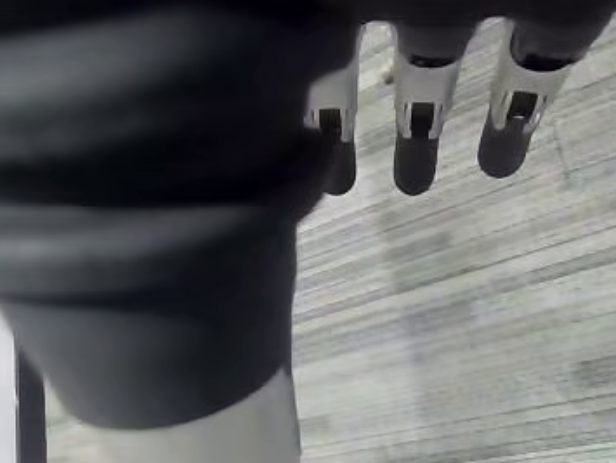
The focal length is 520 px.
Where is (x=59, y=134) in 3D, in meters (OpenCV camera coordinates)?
(-0.020, -0.007, 0.045)

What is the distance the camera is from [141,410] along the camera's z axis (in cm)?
5.4

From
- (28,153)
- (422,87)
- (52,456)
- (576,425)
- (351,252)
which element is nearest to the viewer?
(28,153)

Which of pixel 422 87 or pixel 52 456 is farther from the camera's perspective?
pixel 52 456

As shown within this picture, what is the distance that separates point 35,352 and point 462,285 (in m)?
0.654

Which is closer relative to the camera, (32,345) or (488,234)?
(32,345)

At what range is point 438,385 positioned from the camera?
0.640 meters

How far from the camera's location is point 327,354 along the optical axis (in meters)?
0.737

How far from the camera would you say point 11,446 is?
0.972 meters

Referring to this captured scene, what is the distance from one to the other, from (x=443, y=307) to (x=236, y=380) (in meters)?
0.644

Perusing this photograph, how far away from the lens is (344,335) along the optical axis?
2.403 ft

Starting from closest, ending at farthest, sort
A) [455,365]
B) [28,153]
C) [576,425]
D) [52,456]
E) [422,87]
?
[28,153], [422,87], [576,425], [455,365], [52,456]

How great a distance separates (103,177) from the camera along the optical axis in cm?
4.6

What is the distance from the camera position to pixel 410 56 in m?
0.143

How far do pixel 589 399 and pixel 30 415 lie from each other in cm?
99.5

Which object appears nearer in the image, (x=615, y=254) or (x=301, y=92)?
(x=301, y=92)

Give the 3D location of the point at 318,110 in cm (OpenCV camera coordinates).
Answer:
(0.3, -3.0, 13.6)

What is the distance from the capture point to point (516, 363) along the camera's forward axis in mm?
598

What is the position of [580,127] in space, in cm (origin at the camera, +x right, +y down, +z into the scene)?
(34.0, -12.9, 65.6)

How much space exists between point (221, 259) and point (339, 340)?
70.3cm

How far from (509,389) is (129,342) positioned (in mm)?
627

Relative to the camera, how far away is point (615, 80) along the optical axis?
653mm

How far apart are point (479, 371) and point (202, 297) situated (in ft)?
2.071
